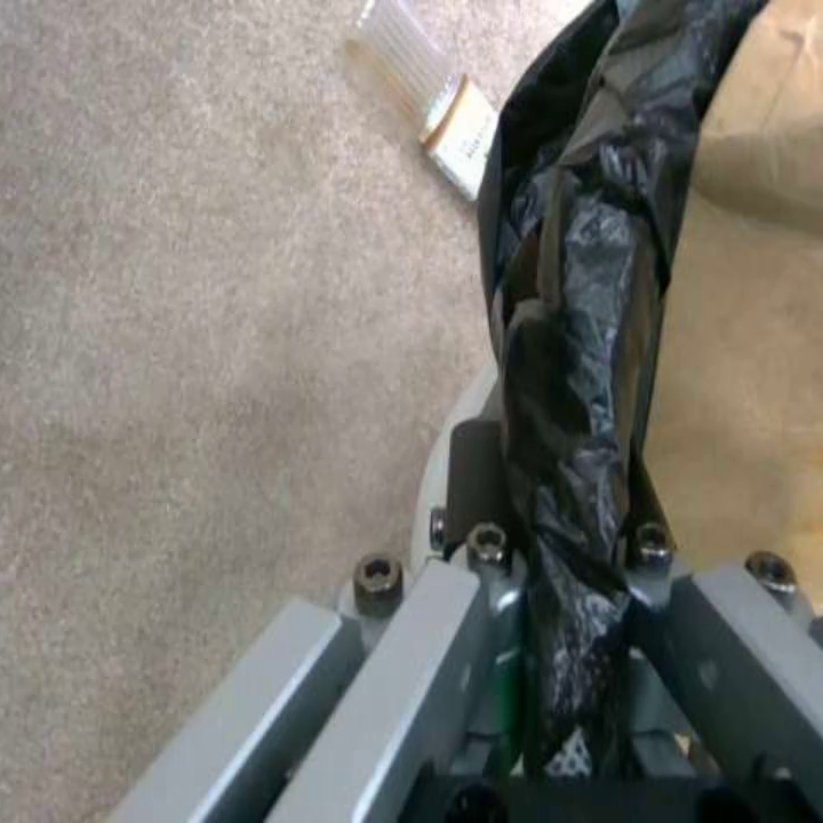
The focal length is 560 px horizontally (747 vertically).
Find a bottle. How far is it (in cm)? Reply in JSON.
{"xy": [454, 118], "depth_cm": 39.3}
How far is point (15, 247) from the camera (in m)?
0.272
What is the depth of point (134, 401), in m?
0.293
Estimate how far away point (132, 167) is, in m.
0.306
